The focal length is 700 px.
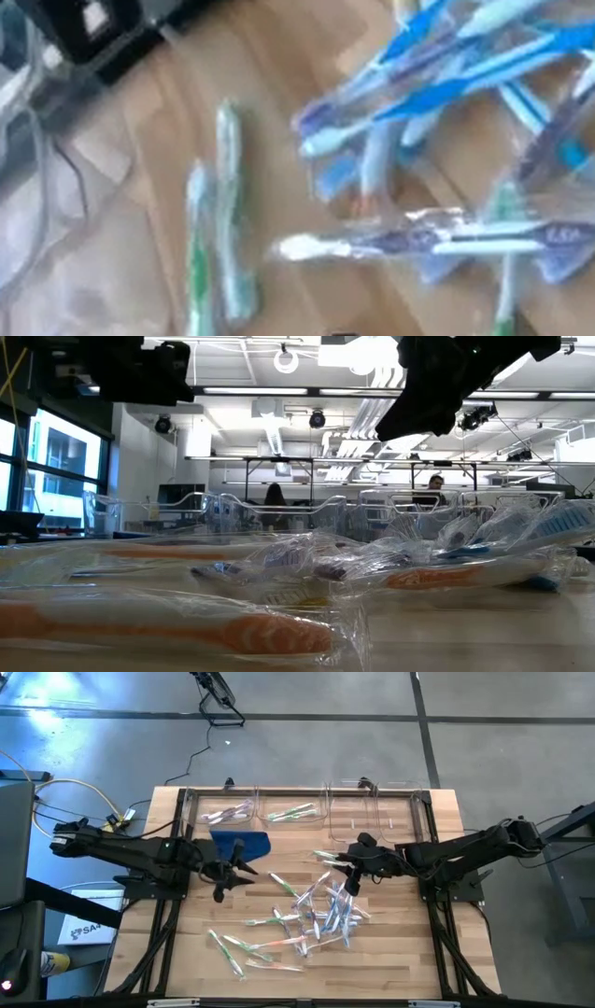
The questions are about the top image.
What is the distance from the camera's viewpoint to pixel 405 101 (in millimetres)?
386

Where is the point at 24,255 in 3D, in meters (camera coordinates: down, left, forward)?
(0.074, 0.221, 0.593)

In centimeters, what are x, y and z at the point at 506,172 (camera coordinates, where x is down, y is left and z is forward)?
(0.2, -10.6, 34.4)

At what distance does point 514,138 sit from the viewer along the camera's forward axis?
35.4 centimetres

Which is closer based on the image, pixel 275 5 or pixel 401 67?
pixel 401 67

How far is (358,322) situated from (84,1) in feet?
0.64

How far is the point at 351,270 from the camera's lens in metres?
0.37

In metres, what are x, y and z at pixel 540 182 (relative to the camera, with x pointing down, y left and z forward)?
(0.007, -0.117, 0.323)

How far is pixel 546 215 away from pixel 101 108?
459 mm

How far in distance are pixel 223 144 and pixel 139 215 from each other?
8.7cm

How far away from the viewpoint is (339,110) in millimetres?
423

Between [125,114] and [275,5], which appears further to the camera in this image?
[125,114]

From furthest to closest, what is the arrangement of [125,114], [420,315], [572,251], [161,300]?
[125,114] > [161,300] > [420,315] > [572,251]

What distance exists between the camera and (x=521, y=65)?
356 millimetres

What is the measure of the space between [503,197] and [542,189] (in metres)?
0.02

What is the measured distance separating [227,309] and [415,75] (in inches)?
6.81

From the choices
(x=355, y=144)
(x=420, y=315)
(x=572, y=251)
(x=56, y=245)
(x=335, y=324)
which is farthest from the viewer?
(x=56, y=245)

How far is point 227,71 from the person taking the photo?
0.57 m

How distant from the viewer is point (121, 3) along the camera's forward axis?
29.9cm

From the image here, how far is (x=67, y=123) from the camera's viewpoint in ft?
2.22

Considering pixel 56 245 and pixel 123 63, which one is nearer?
pixel 56 245

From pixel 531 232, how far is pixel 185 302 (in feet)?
0.78

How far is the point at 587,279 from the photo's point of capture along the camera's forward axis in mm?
283
